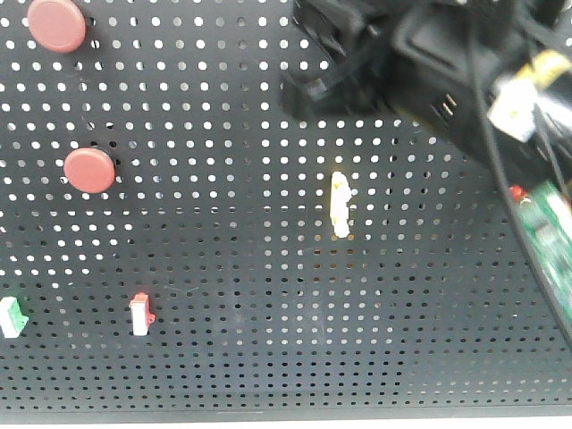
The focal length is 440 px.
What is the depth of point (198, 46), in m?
0.338
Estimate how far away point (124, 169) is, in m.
0.379
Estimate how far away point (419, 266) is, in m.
0.432
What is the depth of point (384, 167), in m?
0.385
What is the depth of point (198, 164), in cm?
37.9
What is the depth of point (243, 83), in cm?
35.0
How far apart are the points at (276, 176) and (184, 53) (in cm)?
12.5
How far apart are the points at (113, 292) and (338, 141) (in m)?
0.264
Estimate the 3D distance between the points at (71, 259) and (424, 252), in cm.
33.8
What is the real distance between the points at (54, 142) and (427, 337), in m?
0.407
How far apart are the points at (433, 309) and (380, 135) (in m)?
0.199
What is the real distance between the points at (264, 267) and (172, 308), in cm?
10.5
